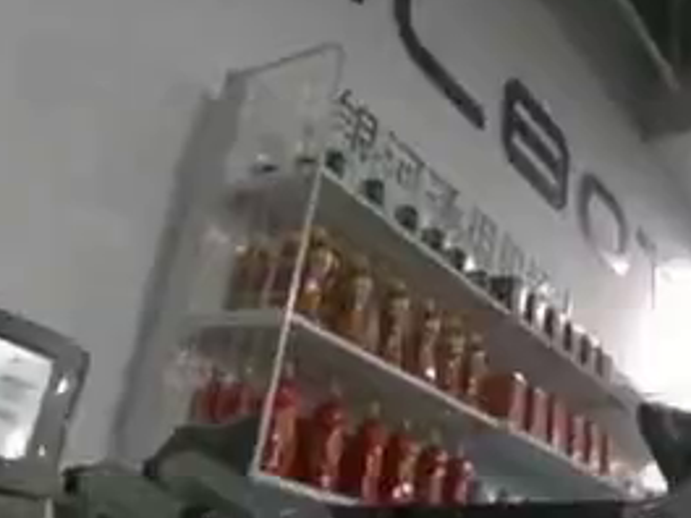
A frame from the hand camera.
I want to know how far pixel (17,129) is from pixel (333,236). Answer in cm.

I'd say 71.8 centimeters.

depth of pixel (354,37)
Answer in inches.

The camera is 104.7 inches from pixel (354,37).

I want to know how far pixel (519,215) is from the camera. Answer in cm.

The camera is 343.3 centimeters from pixel (519,215).

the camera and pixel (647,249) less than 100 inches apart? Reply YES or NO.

NO.

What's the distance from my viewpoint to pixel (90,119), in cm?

186.5 centimeters or so.

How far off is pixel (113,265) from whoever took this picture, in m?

Close to 1.876 meters.

